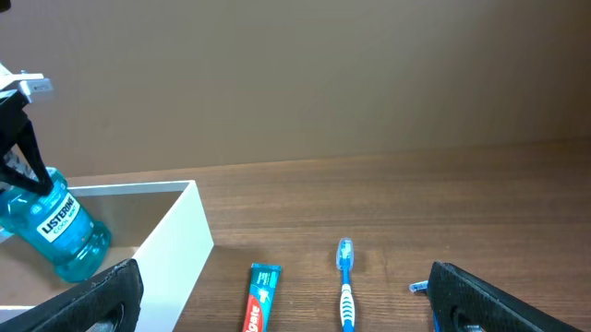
**Question:** What's the approach distance from the fingertips to the blue mouthwash bottle seen at (50, 219)?
**Answer:** 18.9 cm

**Question:** Exercise: find the lateral displacement from the fingertips to the blue mouthwash bottle seen at (50, 219).
**Answer:** left by 25.9 cm

**Question:** Under 47 cm from my fingertips to the blue toothbrush seen at (345, 244)? Answer yes or no.
**Answer:** yes

**Question:** How far in the gripper's pointing direction does the box seen at (150, 213) lie beyond the fingertips?
**Answer:** 25.2 cm

